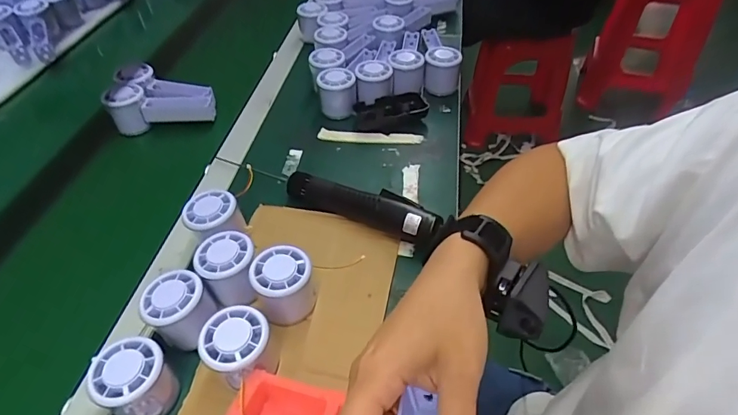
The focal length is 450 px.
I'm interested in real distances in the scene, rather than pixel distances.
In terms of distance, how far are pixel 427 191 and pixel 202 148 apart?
1.197 ft

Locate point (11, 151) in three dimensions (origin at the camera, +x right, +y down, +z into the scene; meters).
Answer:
(-0.558, -0.088, 0.707)

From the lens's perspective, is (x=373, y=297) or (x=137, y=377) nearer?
(x=137, y=377)

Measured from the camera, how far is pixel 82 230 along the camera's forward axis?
0.73 m

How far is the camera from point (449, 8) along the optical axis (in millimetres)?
895

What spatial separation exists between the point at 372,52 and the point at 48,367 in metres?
0.74

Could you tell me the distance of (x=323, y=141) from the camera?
650 millimetres

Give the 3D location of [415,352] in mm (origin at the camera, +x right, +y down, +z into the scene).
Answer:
(26, 81, 254)

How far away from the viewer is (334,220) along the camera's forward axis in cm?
53.8

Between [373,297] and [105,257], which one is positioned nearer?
[373,297]

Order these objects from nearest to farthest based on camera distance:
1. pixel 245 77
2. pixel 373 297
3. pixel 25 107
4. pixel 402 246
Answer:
pixel 373 297 → pixel 402 246 → pixel 25 107 → pixel 245 77

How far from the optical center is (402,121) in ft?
2.14

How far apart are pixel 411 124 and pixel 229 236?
323mm

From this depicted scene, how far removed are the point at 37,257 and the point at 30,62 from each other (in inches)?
12.72

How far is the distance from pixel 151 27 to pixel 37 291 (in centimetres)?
62.8

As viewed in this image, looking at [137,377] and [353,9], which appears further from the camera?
[353,9]

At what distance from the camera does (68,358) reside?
0.76 metres

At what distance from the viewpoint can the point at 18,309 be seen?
72.6 cm

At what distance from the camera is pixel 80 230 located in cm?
73.4

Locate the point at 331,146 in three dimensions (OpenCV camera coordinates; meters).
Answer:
(-0.054, -0.086, 0.642)

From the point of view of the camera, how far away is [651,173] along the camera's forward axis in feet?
1.05

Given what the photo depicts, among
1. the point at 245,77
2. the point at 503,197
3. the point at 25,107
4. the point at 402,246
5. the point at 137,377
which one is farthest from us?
the point at 245,77

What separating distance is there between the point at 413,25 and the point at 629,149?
1.814 ft
